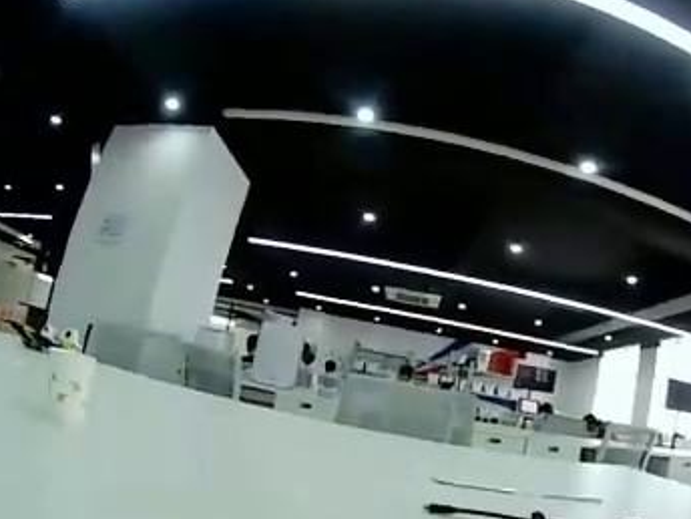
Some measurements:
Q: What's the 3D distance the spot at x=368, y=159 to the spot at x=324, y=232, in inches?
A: 68.8 inches
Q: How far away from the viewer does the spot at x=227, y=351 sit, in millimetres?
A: 2644 millimetres
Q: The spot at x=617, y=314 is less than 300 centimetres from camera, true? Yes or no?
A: No
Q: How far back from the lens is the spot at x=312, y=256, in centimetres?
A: 571.2 centimetres
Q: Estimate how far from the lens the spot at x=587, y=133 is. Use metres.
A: 2.782 metres
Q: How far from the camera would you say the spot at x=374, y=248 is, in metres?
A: 5.662 metres
